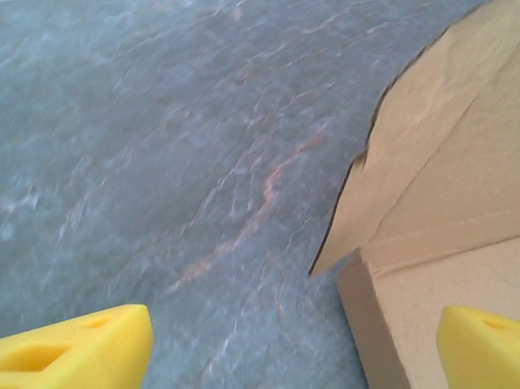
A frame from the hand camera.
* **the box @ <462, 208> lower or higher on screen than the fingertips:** higher
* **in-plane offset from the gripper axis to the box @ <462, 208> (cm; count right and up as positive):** [9.1, -2.3]
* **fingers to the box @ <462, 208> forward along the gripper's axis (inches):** 4.1
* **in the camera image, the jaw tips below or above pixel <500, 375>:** above
